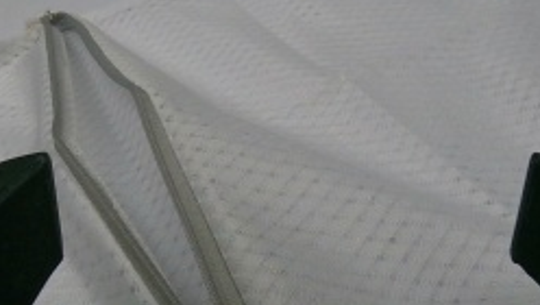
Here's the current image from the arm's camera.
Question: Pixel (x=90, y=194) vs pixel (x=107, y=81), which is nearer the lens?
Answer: pixel (x=90, y=194)

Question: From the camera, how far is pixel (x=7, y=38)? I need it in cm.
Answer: 27 centimetres

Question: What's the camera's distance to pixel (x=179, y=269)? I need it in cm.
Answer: 16 centimetres

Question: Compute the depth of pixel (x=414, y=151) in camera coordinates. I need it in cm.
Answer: 20 centimetres

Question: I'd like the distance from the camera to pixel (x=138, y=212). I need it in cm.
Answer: 18 centimetres

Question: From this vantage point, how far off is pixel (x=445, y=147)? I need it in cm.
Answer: 20 centimetres

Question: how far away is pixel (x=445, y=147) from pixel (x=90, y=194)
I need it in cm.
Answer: 14 centimetres

